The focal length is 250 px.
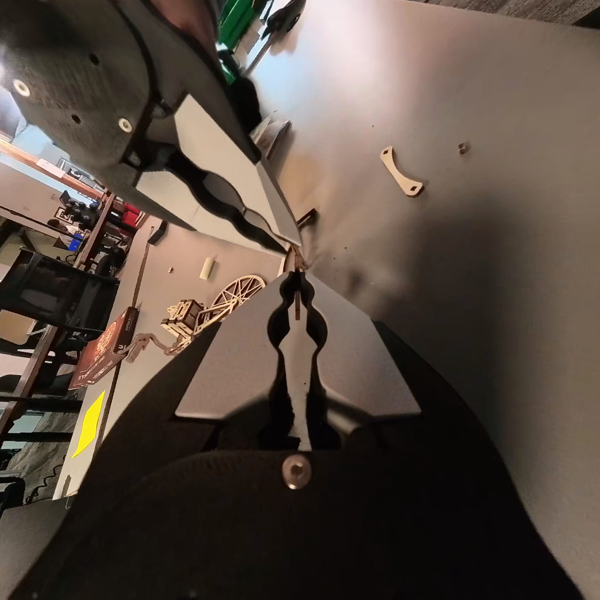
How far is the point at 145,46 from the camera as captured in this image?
104 millimetres

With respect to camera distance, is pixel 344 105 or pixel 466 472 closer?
pixel 466 472

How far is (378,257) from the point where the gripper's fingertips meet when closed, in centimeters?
5.0

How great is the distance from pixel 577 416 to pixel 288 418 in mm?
128

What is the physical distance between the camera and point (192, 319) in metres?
0.237

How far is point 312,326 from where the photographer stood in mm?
109

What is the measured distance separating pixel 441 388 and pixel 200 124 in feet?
0.496

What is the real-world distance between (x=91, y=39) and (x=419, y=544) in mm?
186

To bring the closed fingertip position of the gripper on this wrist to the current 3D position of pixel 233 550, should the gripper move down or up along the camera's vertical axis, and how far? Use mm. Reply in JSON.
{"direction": "down", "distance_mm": 55}

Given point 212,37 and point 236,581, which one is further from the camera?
point 212,37

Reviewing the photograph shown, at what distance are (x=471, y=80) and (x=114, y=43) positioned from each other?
0.193m

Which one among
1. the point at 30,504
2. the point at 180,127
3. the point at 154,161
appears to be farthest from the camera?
the point at 30,504

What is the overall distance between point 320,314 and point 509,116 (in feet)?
0.487

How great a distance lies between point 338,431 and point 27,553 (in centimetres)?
53.8

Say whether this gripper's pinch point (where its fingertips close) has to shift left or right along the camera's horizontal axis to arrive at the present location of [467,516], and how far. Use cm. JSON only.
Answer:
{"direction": "right", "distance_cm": 2.9}

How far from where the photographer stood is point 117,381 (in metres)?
0.405

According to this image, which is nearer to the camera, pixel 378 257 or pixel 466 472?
pixel 466 472

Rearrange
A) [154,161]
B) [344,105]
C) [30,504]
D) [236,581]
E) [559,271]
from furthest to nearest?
[30,504] > [344,105] > [154,161] > [559,271] > [236,581]

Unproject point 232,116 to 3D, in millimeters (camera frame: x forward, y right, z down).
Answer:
(121, -32, -88)

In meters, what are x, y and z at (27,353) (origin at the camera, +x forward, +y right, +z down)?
(3.264, -3.528, 0.695)

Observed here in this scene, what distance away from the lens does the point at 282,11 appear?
477 millimetres

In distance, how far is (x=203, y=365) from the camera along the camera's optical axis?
0.078m

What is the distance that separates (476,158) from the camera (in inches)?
5.39

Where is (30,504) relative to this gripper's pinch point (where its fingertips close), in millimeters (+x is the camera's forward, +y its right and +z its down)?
(205, -382, 305)

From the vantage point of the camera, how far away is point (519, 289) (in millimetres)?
104

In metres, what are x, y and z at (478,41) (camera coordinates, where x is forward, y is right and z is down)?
(0.165, 0.117, -0.169)

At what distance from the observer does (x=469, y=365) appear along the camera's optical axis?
0.347 ft
